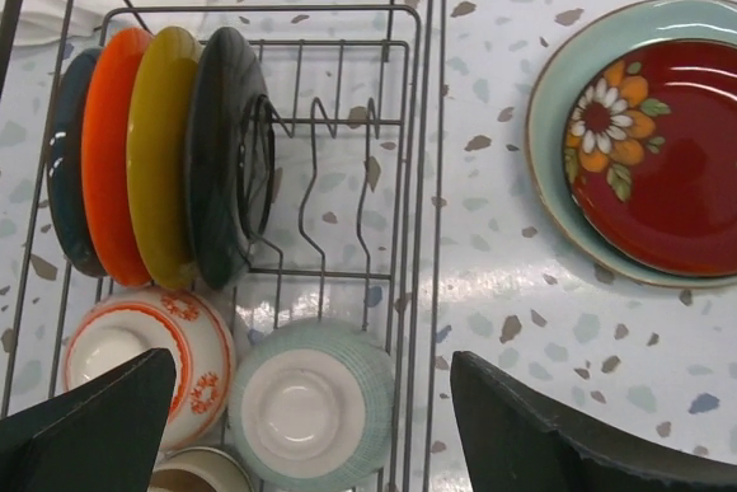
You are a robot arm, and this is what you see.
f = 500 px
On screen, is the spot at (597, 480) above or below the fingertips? Below.
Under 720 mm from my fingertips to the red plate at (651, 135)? Yep.
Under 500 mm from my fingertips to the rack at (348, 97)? Yep.
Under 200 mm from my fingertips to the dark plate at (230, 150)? Yep.
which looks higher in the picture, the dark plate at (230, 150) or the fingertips The dark plate at (230, 150).
